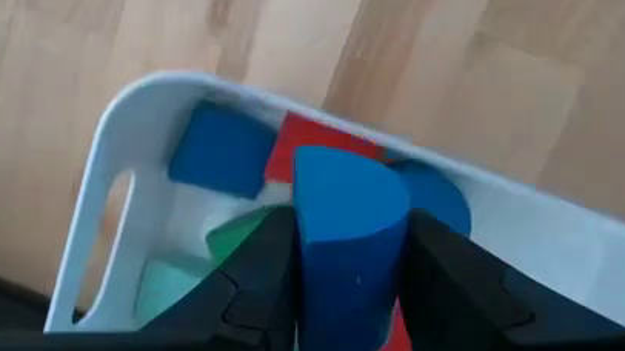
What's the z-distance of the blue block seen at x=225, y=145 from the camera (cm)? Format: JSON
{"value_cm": 19.3}
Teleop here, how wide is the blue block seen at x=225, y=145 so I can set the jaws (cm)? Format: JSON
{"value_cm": 3.4}
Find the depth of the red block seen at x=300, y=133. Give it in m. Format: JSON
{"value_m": 0.184}
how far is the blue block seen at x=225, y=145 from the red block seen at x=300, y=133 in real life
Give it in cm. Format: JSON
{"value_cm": 3.1}
